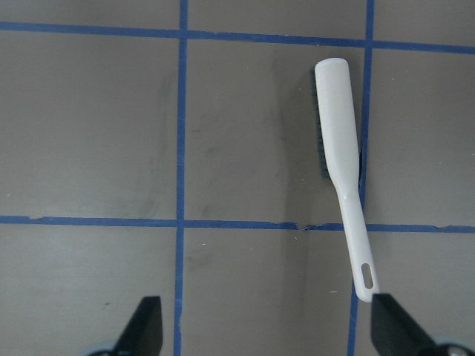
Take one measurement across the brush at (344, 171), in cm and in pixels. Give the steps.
Real size ≈ 27.1 cm
Opposite edges: (329, 59), (362, 300)
Size in the image = √((362 - 329)² + (300 - 59)²) = 243 px
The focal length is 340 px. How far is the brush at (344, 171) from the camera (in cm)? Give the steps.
Distance = focal length × real size / size in the image = 340 × 27.1 / 243 = 37.9 cm
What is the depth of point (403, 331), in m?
0.12
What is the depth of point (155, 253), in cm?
44.9
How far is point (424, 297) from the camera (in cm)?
47.5
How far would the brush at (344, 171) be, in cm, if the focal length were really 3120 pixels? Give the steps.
Distance = focal length × real size / size in the image = 3120 × 27.1 / 243 = 348.0 cm
